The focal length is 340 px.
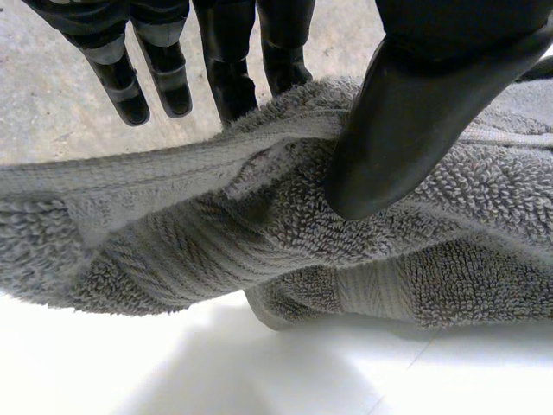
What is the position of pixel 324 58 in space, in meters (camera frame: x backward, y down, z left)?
(-0.773, -0.348, -0.108)

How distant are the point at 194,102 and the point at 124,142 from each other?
0.146m

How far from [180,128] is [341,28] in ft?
1.498

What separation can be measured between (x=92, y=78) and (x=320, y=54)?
1.567 feet

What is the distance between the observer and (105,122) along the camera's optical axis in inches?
21.67

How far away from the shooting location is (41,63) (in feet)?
1.605

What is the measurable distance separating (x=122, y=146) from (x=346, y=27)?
0.577 m

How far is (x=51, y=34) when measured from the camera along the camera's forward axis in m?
0.489

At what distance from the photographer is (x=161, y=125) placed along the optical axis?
60.0 centimetres

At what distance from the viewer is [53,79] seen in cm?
50.0

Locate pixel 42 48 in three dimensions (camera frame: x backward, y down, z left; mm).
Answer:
(-487, -234, 340)

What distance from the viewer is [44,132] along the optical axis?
0.506 meters

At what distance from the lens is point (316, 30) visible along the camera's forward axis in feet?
2.447

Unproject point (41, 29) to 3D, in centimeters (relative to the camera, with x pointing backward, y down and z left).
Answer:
(-48.2, -25.9, 33.9)

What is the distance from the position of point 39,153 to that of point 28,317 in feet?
0.890

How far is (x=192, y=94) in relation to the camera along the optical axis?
24.41 inches

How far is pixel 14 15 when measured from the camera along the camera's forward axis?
0.464 metres
